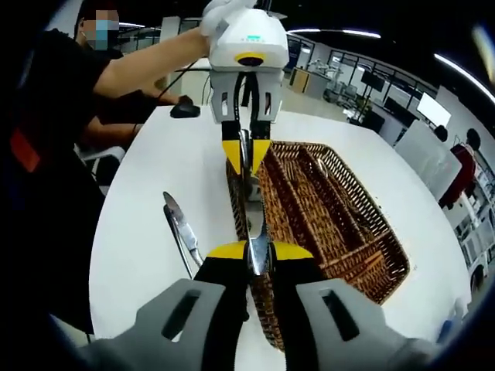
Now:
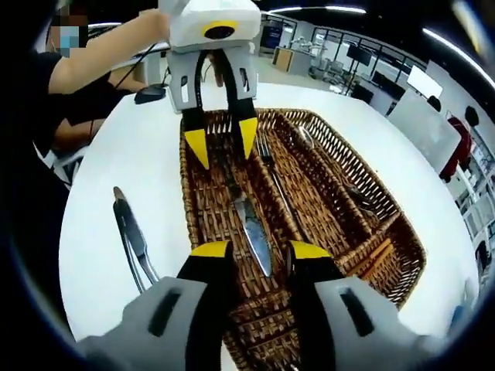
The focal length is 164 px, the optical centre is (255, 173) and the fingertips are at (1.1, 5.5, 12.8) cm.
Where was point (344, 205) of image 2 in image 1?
[347, 222]
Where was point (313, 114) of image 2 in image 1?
[329, 148]
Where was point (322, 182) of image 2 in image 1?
[331, 204]
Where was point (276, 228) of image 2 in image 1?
[298, 233]
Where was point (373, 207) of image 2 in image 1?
[369, 225]
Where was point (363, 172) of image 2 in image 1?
[363, 198]
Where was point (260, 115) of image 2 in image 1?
[287, 147]
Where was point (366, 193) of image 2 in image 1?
[365, 214]
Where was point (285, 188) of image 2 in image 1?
[305, 206]
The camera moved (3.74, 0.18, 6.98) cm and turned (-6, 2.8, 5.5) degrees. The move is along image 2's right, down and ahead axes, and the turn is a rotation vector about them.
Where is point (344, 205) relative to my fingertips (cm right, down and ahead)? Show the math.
Same point in image 1: (347, 222)
Lens distortion: too large to triangulate
Depth ≈ 17.1 cm
Right of the camera ≈ 10.5 cm
Down from the camera ≈ 3.9 cm
Offset = (right, down, depth) - fingertips = (10.5, 3.9, 17.1) - (1.1, 5.5, 12.8) = (9.4, -1.6, 4.3) cm
Between the fingers? no
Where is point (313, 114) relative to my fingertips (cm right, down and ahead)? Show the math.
Same point in image 1: (329, 148)
Lens distortion: too large to triangulate
Depth ≈ 29.6 cm
Right of the camera ≈ 11.5 cm
Down from the camera ≈ -11.5 cm
Offset = (right, down, depth) - fingertips = (11.5, -11.5, 29.6) - (1.1, 5.5, 12.8) = (10.4, -17.0, 16.8) cm
Between the fingers? no
